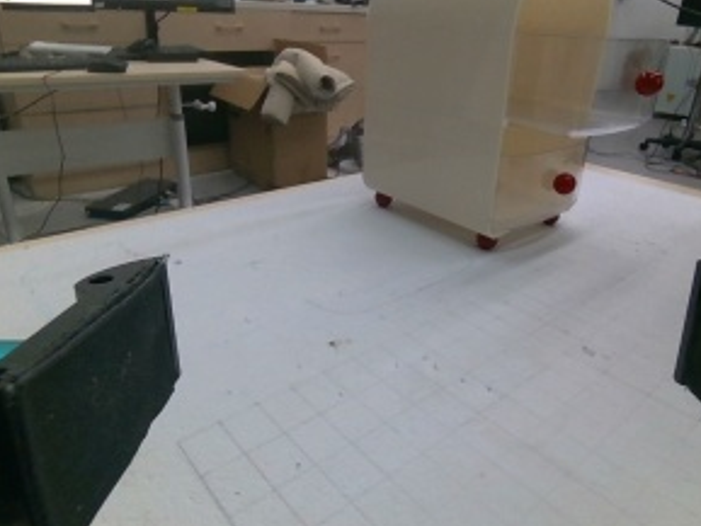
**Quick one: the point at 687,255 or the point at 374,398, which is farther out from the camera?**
point at 687,255

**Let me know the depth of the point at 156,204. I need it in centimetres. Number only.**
218.6

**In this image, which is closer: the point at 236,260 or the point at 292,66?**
point at 236,260

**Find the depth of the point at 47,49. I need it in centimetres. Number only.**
163.1

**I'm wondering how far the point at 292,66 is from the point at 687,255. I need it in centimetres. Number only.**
208.6

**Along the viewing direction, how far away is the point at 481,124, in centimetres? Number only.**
38.0

